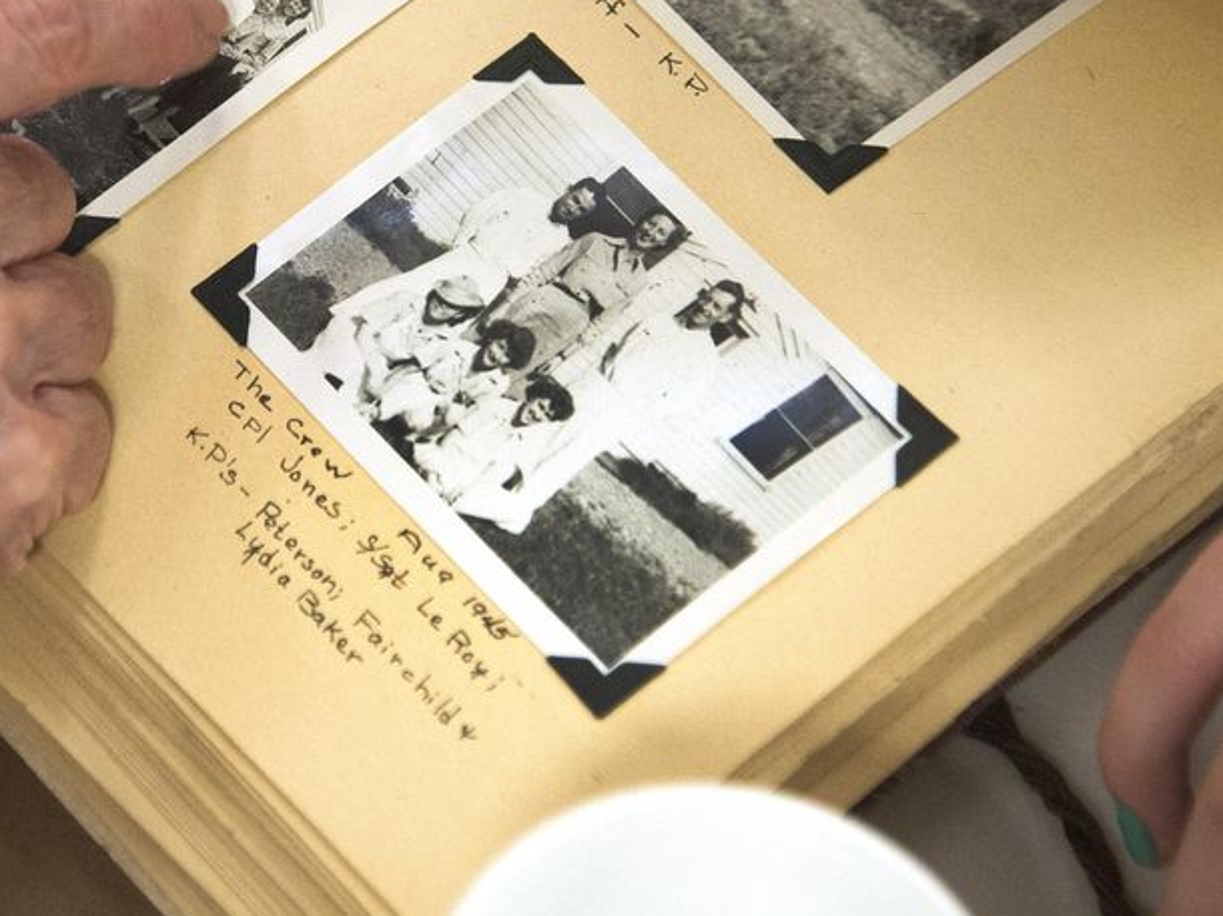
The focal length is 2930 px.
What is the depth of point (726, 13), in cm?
57.0
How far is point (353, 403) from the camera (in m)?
0.547
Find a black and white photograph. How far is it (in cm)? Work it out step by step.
Position in the image: (570, 373)
Opposite edges: (331, 193), (808, 546)
Apparent span = √((808 − 331)² + (546 − 193)²) = 593 px
Actual span ≈ 11.0 cm
Distance from the camera = focal length × actual span ÷ apparent span = 2930 × 11.0 ÷ 593 = 54.4 cm
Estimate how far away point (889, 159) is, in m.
0.555
